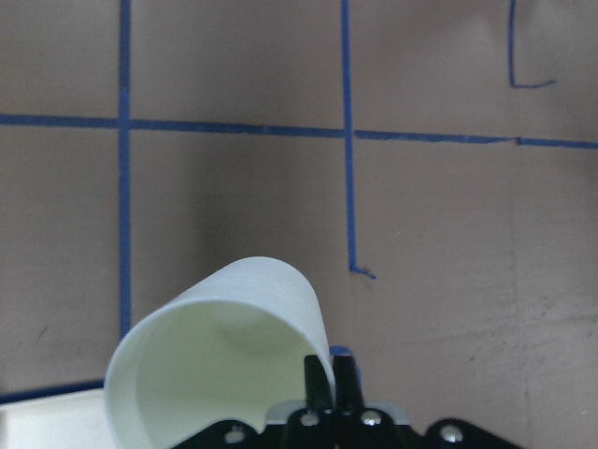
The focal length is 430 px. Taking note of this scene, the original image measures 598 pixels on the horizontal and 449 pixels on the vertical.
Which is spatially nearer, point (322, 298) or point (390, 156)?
point (322, 298)

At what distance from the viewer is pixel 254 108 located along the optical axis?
1.529 feet

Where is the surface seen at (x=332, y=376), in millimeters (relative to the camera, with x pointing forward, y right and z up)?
(139, 10, -48)

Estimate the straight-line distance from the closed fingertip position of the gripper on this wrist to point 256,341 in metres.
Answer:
0.071

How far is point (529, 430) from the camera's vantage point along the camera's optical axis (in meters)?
0.562

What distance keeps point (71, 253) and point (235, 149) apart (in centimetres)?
18.7

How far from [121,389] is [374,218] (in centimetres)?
37.7

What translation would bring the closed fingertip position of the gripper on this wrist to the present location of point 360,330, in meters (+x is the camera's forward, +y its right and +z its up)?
(0.330, 0.054, -0.061)

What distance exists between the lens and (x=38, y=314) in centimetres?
38.7

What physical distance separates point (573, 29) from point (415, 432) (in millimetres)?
722

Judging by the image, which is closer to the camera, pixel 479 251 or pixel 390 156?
pixel 390 156

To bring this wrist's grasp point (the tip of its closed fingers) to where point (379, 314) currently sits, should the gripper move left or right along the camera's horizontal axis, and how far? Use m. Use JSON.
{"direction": "right", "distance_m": 0.078}

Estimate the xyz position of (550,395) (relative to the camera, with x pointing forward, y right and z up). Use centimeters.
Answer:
(57.9, 33.4, -22.6)

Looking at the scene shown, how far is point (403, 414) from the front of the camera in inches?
4.81

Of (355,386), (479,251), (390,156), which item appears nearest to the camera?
(355,386)

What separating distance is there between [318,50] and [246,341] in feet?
1.249

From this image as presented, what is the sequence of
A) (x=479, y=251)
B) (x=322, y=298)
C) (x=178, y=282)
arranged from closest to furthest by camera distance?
(x=178, y=282) < (x=322, y=298) < (x=479, y=251)

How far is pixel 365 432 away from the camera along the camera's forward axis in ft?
0.353

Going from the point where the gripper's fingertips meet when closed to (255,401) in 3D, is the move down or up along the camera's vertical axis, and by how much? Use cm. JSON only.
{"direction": "down", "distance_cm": 3.0}

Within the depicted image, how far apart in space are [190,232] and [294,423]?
13.56 inches

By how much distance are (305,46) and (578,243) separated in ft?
1.532

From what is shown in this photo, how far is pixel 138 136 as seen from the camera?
42.5cm

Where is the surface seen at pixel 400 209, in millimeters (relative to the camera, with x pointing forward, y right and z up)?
(518, 118, 21)

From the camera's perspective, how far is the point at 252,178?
1.509 feet

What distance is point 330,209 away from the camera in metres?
0.487

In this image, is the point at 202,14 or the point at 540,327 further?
the point at 540,327

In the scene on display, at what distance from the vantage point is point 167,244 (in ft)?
1.402
